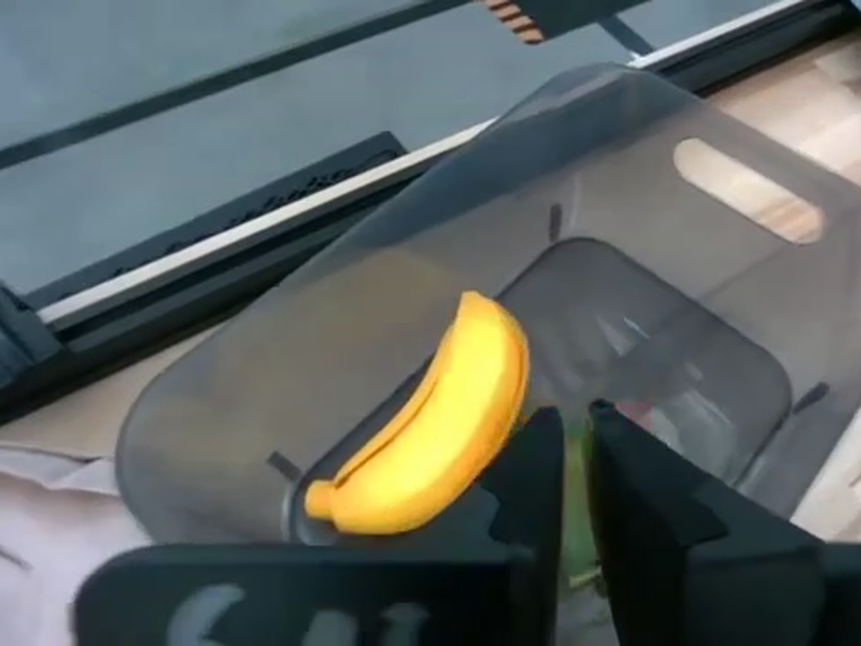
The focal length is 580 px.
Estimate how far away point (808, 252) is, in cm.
19.8
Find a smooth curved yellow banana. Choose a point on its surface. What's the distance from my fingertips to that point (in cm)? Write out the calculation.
Where the fingertips would meet: pixel (569, 430), depth ≈ 11.0 cm
Smooth curved yellow banana: pixel (426, 417), depth ≈ 18.9 cm
Ahead = object depth − fingertip depth = 18.9 − 11.0 = 7.9 cm
Right of the fingertips ≈ -3.9 cm
Down from the fingertips ≈ 1.0 cm
Total distance = √(ahead² + right² + down²) = √(7.9² + (-3.9)² + 1.0²) = 8.9 cm
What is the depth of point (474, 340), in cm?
20.3
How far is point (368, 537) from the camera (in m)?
0.178
